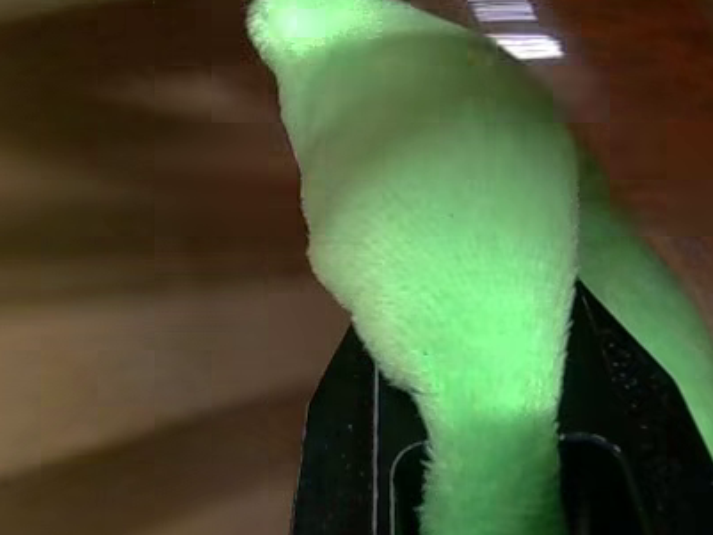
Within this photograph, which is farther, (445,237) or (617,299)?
(617,299)

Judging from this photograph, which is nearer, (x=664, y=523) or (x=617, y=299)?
(x=664, y=523)

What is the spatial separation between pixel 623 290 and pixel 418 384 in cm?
5.4

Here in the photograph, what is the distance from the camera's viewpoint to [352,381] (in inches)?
2.83

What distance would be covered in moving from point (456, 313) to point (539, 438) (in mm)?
13

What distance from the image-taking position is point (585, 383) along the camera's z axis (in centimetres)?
6.8

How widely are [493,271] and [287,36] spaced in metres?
0.075

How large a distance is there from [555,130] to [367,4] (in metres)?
0.054

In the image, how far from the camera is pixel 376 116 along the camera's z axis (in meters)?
0.082

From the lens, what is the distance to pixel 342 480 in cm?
6.5

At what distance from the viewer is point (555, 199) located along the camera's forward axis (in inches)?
2.84

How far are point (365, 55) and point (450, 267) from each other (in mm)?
49

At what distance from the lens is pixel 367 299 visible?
7.0cm

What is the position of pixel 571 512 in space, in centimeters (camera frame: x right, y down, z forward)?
(1.9, 2.2, 6.5)

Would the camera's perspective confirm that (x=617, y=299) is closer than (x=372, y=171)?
No

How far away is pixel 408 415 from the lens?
2.64 inches

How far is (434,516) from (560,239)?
2.9cm

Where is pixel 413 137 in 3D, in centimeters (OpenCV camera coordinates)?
(0.6, -1.4, 7.4)

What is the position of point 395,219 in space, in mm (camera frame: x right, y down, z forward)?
(4, -5, 68)

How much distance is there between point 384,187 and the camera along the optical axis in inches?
2.77

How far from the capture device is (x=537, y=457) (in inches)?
2.50
